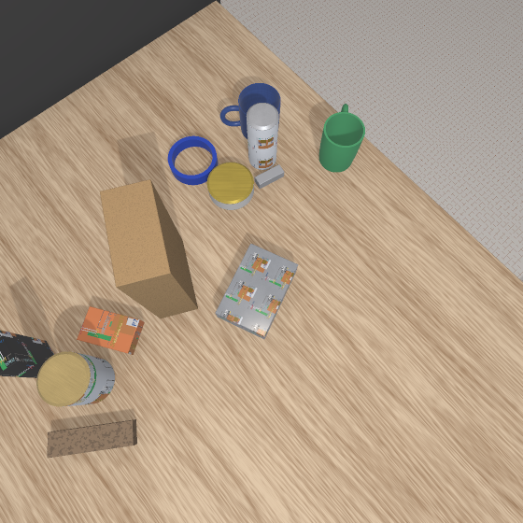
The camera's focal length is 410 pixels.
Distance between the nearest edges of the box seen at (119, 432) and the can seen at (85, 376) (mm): 32
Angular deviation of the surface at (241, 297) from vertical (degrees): 90
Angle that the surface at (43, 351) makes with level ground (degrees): 90
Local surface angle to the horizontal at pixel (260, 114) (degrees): 0
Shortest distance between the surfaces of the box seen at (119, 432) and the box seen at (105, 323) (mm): 101
